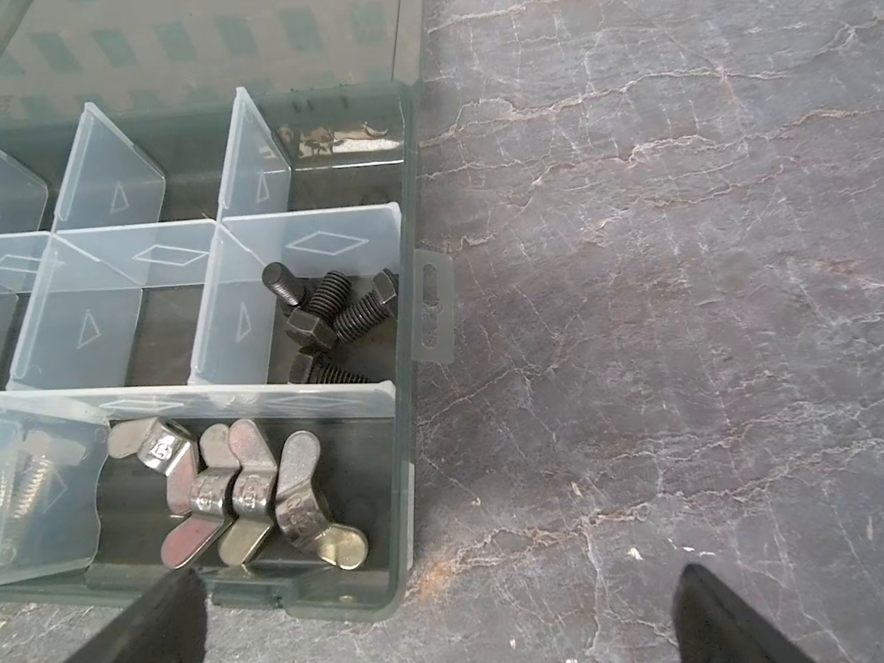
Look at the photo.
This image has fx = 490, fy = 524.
<question>Relative to the gripper in the camera image, which side does the wing nuts at (243,495) occupy, right or left?
A. right B. left</question>
<answer>B. left</answer>
<question>In the camera's view, would moving the gripper a little to the right bring it sideways nearer to the black screws at (334,315)?
A. no B. yes</question>
<answer>A. no</answer>
